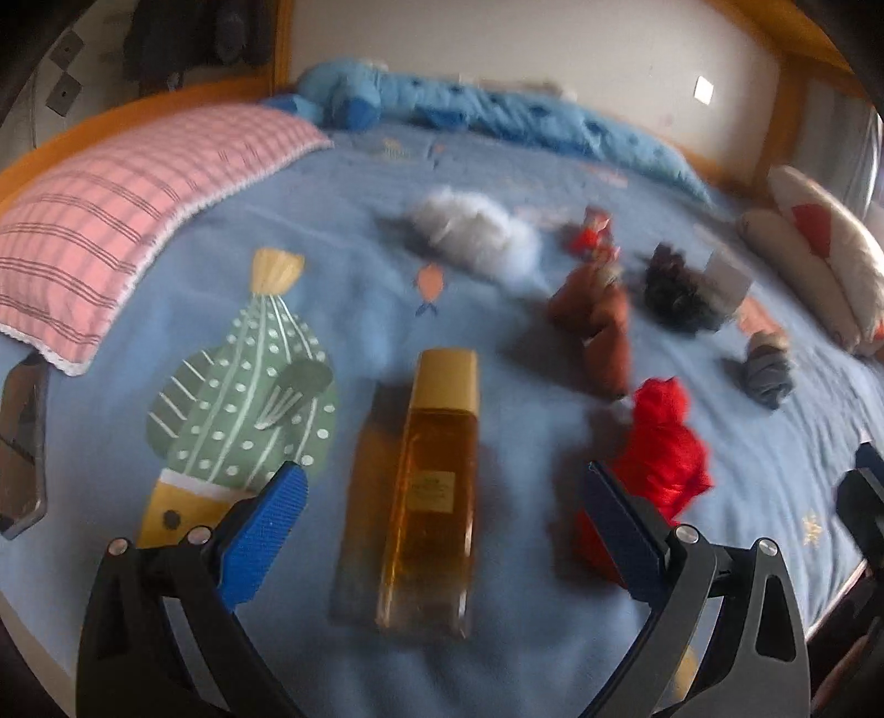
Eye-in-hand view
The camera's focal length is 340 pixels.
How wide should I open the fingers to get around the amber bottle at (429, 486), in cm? I'd say 2.7 centimetres.
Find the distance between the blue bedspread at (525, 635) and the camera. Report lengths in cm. Approximately 9.2 centimetres.
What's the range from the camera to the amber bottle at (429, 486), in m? Depth: 0.110 metres.
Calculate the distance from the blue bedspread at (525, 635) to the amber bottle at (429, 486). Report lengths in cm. Approximately 6.9 centimetres.
